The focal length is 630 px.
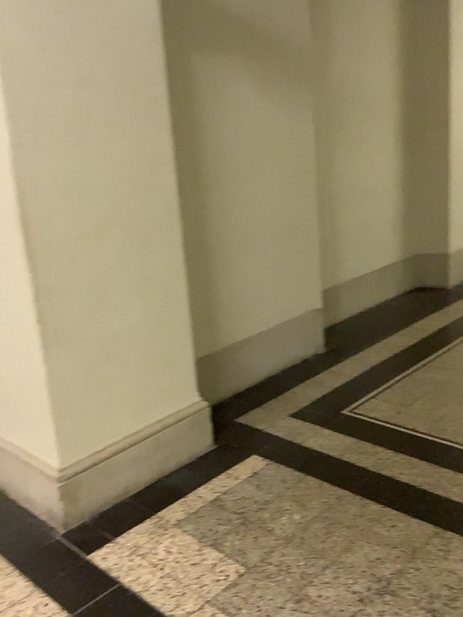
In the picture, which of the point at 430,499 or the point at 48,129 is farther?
the point at 430,499

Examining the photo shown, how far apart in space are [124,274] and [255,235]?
124 centimetres

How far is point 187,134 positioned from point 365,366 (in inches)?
70.2

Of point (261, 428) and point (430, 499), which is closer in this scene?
point (430, 499)

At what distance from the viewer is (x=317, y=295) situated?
14.0 ft

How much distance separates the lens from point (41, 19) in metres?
2.20

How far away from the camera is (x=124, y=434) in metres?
2.74

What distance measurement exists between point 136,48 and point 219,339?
1.66 metres

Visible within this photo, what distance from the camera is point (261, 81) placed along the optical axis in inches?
139

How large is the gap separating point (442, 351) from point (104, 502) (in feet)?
8.09

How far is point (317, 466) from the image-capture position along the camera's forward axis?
2842 millimetres

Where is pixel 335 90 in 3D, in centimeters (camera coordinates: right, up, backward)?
(75, 157, -449)

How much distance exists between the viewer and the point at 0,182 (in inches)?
89.0

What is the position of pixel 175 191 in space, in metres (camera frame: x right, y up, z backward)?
(-0.26, 0.54, -2.91)

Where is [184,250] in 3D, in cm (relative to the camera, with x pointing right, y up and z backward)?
(-25, 30, -331)

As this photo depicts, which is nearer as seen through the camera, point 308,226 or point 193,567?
point 193,567

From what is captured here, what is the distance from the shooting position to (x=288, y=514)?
2.53 meters

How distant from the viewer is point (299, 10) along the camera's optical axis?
3.70 m

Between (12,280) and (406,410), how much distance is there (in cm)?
207

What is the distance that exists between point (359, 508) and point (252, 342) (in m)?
1.43

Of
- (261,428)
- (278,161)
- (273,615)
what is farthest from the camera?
(278,161)

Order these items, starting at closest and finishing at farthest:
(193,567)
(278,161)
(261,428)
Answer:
1. (193,567)
2. (261,428)
3. (278,161)

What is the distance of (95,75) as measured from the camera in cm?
239
